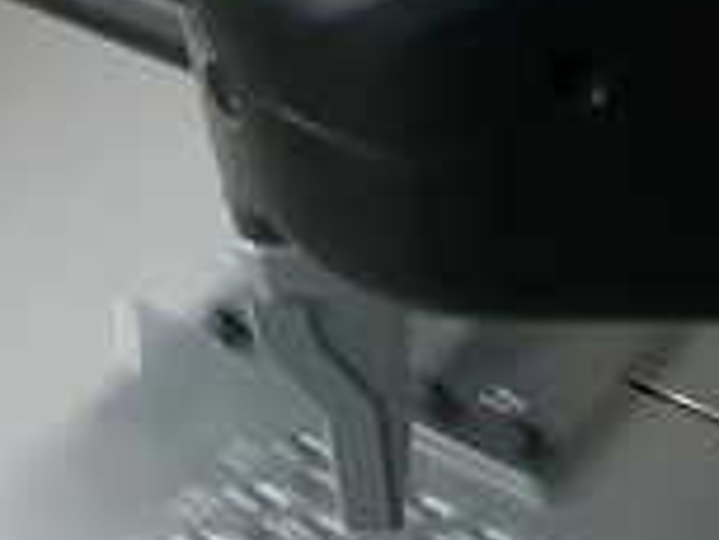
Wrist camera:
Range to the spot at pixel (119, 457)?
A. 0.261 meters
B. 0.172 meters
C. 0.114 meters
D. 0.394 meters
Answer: D
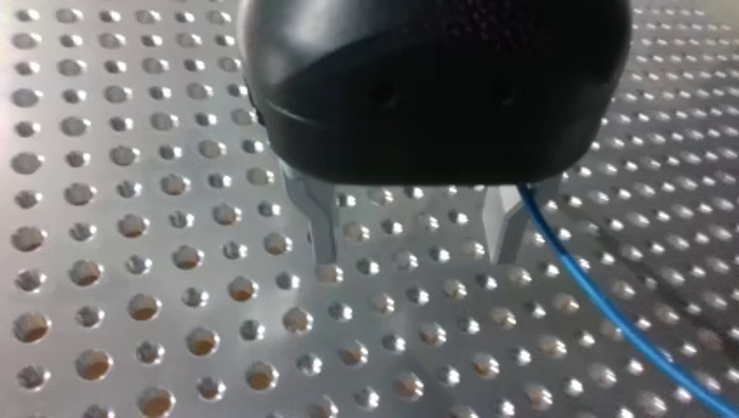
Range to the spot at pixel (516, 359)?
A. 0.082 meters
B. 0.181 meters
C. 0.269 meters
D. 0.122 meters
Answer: B
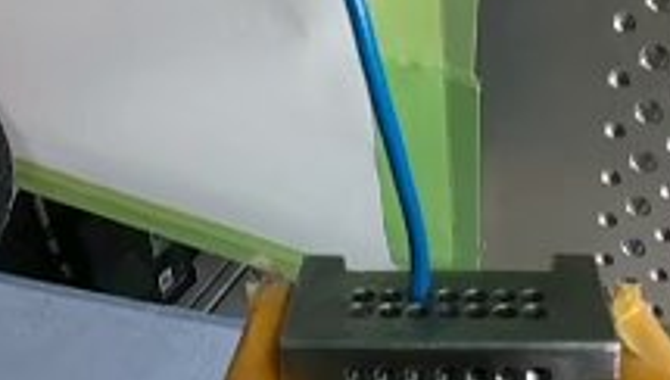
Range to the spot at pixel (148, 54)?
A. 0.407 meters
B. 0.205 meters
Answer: A
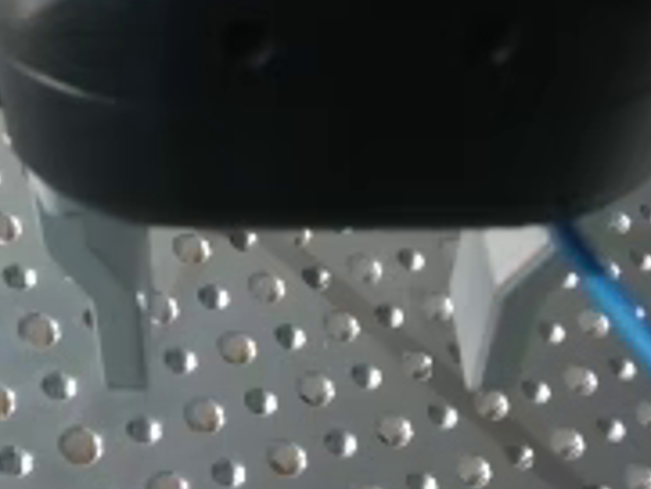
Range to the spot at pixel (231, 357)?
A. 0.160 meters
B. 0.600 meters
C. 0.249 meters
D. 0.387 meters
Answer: C
